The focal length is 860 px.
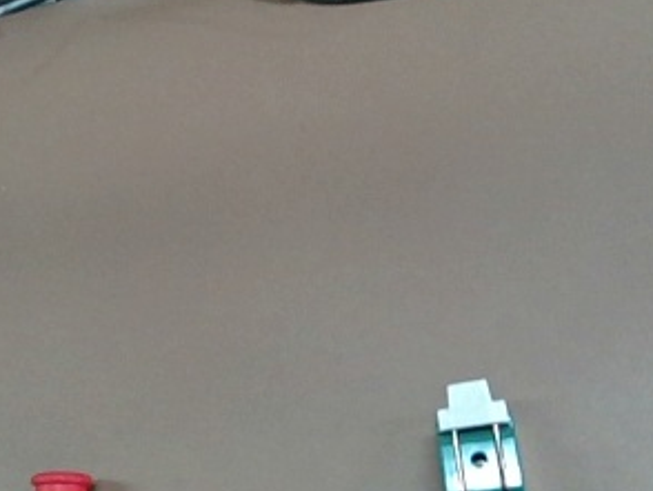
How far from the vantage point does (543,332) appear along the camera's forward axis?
53.4 cm

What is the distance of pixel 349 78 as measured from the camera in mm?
645

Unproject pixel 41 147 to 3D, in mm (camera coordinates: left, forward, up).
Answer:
(232, 683, 79)

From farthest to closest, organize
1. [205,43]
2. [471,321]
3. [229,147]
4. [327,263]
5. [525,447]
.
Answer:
[205,43] > [229,147] > [327,263] > [471,321] > [525,447]

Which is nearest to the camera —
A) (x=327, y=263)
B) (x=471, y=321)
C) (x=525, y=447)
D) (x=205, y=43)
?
(x=525, y=447)

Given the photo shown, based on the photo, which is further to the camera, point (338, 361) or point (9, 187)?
point (9, 187)

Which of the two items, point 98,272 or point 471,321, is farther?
point 98,272

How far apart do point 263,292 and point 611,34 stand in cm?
30.2

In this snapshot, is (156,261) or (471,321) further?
(156,261)

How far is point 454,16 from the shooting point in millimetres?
648

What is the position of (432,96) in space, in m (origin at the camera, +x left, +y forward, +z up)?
(-0.074, 0.623, 0.107)

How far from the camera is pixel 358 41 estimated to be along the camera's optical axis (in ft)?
2.16

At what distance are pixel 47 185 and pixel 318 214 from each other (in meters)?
0.23

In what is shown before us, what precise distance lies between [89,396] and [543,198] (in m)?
0.33

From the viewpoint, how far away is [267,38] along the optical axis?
26.72 inches

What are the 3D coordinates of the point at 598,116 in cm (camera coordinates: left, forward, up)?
(-18.1, 58.8, 8.7)

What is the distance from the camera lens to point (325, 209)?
1.976 feet

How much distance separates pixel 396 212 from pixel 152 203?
184 mm

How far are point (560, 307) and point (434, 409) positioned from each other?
0.10 meters

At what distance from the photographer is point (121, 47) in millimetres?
709

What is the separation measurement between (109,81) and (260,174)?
0.556 feet

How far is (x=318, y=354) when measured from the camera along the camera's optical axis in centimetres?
55.8

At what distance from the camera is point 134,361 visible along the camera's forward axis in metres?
0.58
